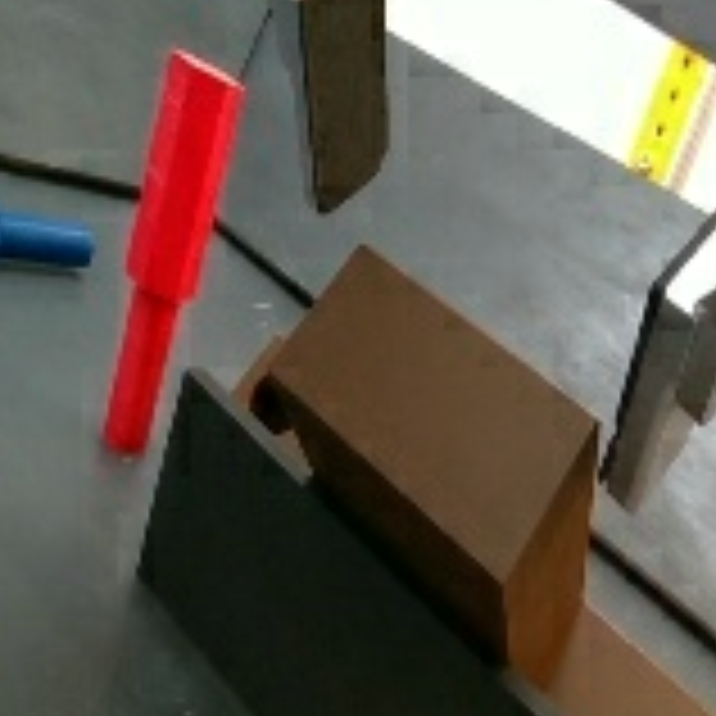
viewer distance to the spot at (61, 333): 11.9 inches
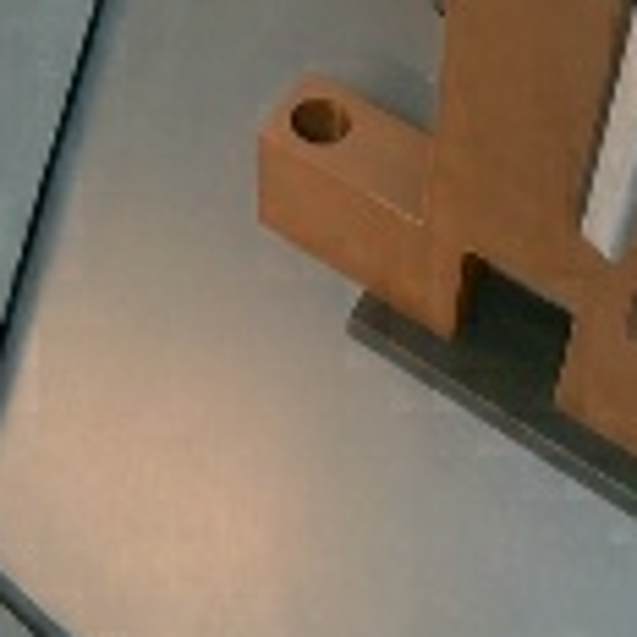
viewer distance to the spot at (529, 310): 10.8 inches
